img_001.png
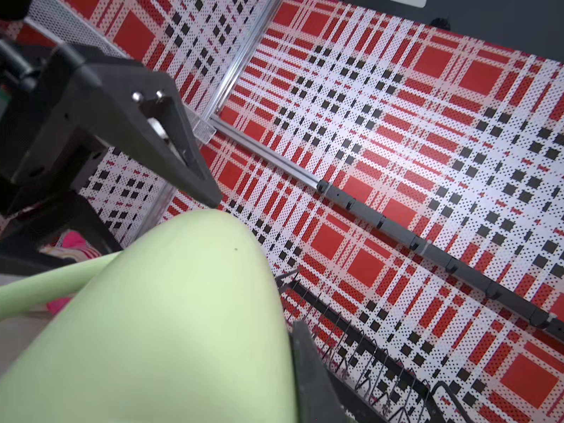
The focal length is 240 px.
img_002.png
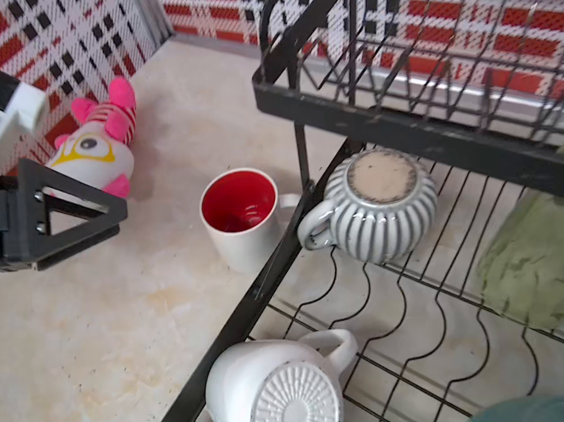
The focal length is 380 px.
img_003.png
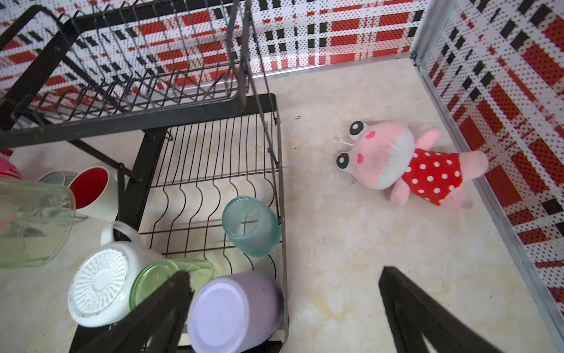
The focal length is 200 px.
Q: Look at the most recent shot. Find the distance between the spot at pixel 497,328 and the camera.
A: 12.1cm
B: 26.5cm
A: B
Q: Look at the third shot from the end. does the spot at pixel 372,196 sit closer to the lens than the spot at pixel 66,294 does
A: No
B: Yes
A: A
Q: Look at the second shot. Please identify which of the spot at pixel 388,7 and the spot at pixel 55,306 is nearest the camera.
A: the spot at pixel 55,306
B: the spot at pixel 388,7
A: A
